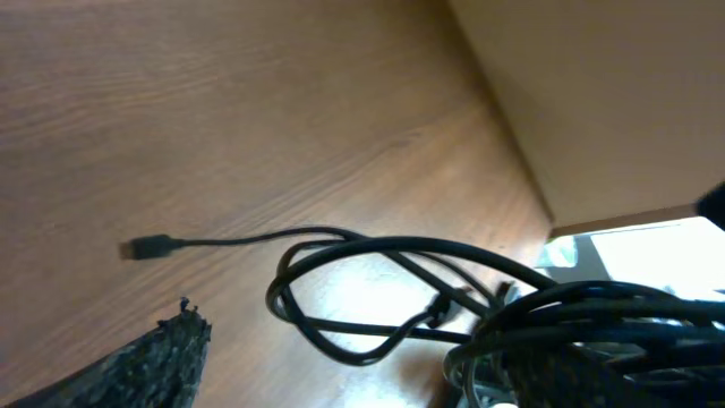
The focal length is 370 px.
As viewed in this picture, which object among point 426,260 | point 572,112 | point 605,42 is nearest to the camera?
point 426,260

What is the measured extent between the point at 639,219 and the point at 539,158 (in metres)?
0.250

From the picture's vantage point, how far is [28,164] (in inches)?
10.80

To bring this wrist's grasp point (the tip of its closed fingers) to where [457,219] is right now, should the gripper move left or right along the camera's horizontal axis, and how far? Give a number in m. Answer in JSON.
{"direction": "right", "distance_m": 0.163}

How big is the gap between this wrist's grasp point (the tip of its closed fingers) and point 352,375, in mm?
359

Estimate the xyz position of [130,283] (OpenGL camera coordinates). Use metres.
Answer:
(-0.190, -0.065, -0.298)

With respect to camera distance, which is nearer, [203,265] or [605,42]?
[203,265]

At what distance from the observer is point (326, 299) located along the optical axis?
0.419m

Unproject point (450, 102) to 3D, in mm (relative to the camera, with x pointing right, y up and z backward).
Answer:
(172, 202, -727)

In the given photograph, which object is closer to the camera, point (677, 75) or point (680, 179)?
point (677, 75)

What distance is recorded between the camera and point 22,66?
11.33 inches

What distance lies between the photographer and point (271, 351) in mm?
361

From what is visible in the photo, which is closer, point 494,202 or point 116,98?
point 116,98

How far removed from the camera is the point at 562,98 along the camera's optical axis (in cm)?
81.5

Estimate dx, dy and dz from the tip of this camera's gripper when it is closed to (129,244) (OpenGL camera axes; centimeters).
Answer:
(-19.4, 0.1, -20.9)

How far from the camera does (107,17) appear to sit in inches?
13.33

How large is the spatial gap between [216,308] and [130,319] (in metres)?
0.069

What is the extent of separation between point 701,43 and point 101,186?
3.048 ft

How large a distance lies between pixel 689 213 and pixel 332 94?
0.773 meters

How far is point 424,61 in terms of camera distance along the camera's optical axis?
70.1 cm

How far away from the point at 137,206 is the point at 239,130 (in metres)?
0.132

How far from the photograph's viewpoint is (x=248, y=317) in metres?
0.355

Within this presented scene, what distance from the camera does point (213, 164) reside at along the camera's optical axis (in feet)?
1.216

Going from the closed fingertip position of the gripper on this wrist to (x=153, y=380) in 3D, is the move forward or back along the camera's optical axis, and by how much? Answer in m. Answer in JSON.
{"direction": "back", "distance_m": 0.021}

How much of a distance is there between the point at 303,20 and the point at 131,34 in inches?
9.07

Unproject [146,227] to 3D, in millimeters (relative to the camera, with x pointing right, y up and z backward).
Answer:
(-187, -20, -317)

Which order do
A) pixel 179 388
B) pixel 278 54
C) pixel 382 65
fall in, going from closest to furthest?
pixel 179 388
pixel 278 54
pixel 382 65
